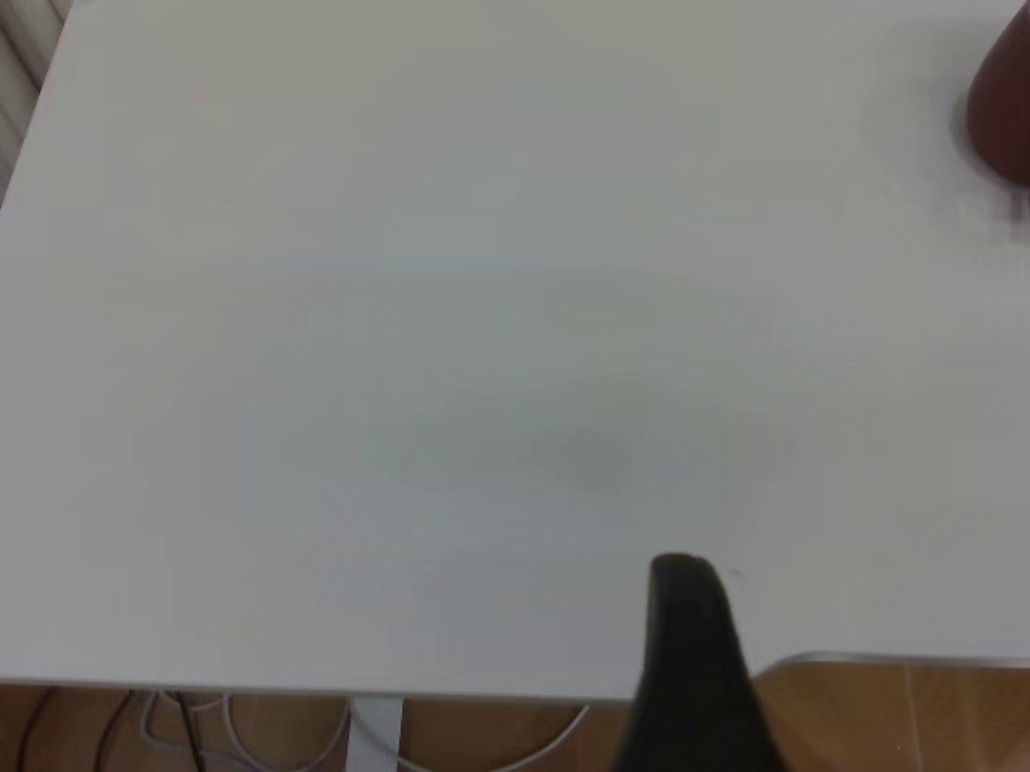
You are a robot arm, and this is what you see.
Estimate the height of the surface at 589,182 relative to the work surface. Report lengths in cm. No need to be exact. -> Its height is 0 cm.
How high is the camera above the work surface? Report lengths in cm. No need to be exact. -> The camera is at 45 cm.
